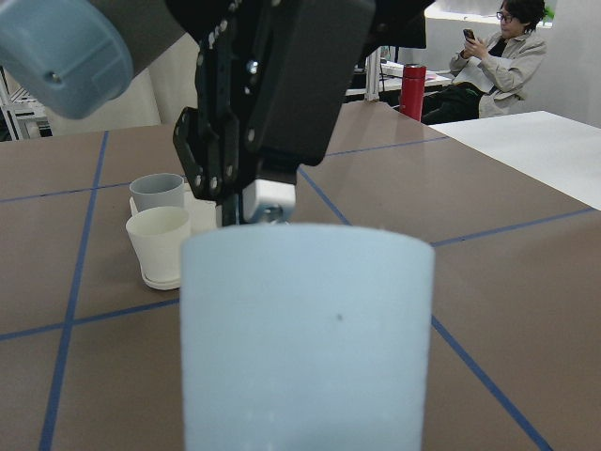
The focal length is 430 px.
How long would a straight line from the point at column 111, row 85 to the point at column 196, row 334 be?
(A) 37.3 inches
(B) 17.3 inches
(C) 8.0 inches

(C)

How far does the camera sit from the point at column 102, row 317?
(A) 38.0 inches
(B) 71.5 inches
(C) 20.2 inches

(C)

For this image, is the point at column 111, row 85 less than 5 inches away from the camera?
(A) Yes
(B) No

(B)

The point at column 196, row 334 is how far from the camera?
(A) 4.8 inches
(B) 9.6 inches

(A)

